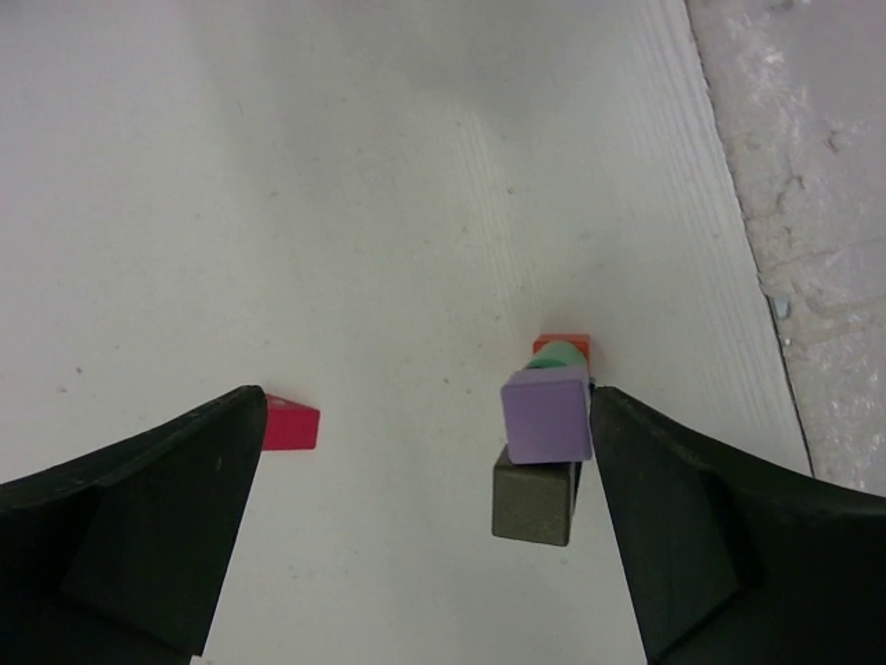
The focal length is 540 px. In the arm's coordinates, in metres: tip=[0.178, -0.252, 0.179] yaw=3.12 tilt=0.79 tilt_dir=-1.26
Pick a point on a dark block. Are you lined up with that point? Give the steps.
Dark block: pixel (533, 495)
Going straight down, the gripper lands at: (531, 347)
Error right in the image ≈ 0.024 m
Error up in the image ≈ -0.037 m
Image right, in the arm's axes = (cos(yaw), sin(yaw)) = (cos(3.12), sin(3.12)) = (-1.000, 0.022)
Image up, in the arm's axes = (-sin(yaw), cos(yaw)) = (-0.022, -1.000)
Move = error right * image right + error up * image up = 0.024 * (-1.000, 0.022) + (-0.037) * (-0.022, -1.000) = (-0.023, 0.038) m
Target = tip + move = (0.178, -0.252) + (-0.023, 0.038) = (0.155, -0.214) m
Length of the move = sqrt((-0.023)^2 + 0.038^2) = 0.044 m
Lined up (within 0.02 m)? 0.044 >= 0.02, so no
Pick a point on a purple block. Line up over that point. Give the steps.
Purple block: pixel (546, 402)
Going straight down, the gripper lands at: (531, 347)
Error right in the image ≈ 0.027 m
Error up in the image ≈ -0.002 m
Image right, in the arm's axes = (cos(yaw), sin(yaw)) = (cos(3.12), sin(3.12)) = (-1.000, 0.022)
Image up, in the arm's axes = (-sin(yaw), cos(yaw)) = (-0.022, -1.000)
Move = error right * image right + error up * image up = 0.027 * (-1.000, 0.022) + (-0.002) * (-0.022, -1.000) = (-0.027, 0.003) m
Target = tip + move = (0.178, -0.252) + (-0.027, 0.003) = (0.151, -0.249) m
Length of the move = sqrt((-0.027)^2 + 0.003^2) = 0.027 m
Already lined up (within 0.02 m)? 0.027 >= 0.02, so no
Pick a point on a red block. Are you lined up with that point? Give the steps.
Red block: pixel (294, 423)
Going straight down, the gripper lands at: (531, 347)
Error right in the image ≈ -0.158 m
Error up in the image ≈ -0.056 m
Image right, in the arm's axes = (cos(yaw), sin(yaw)) = (cos(3.12), sin(3.12)) = (-1.000, 0.022)
Image up, in the arm's axes = (-sin(yaw), cos(yaw)) = (-0.022, -1.000)
Move = error right * image right + error up * image up = -0.158 * (-1.000, 0.022) + (-0.056) * (-0.022, -1.000) = (0.159, 0.053) m
Target = tip + move = (0.178, -0.252) + (0.159, 0.053) = (0.337, -0.199) m
Length of the move = sqrt(0.159^2 + 0.053^2) = 0.168 m
Lined up (within 0.02 m)? 0.168 >= 0.02, so no
